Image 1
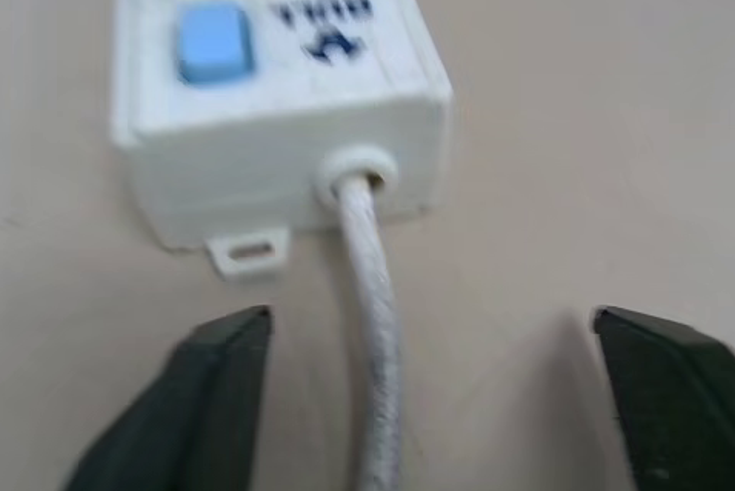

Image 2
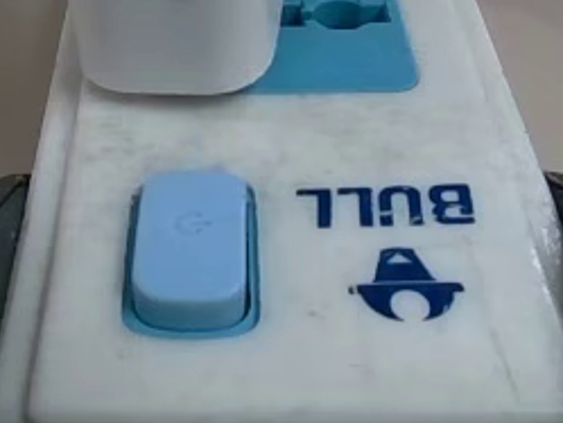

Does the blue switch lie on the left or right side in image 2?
left
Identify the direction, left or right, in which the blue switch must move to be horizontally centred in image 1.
right
